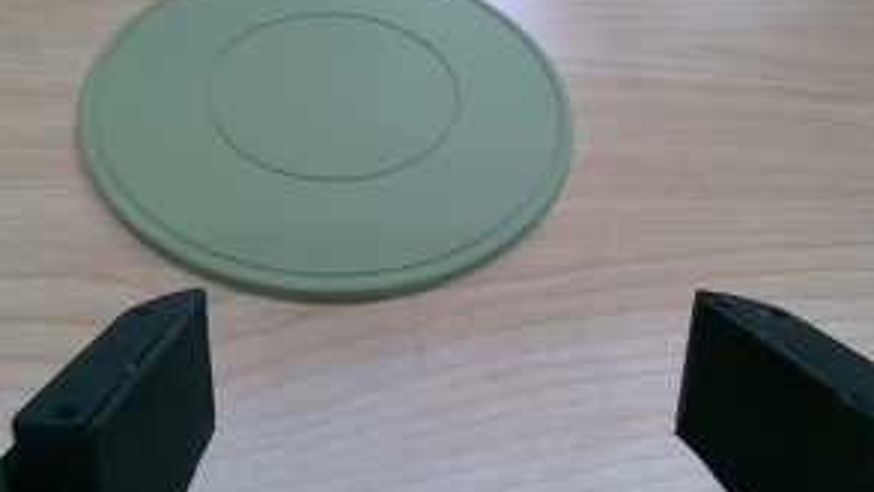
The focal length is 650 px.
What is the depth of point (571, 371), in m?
0.167
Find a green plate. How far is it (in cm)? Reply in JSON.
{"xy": [326, 108], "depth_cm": 20.8}
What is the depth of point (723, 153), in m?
0.217
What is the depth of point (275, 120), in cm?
20.3
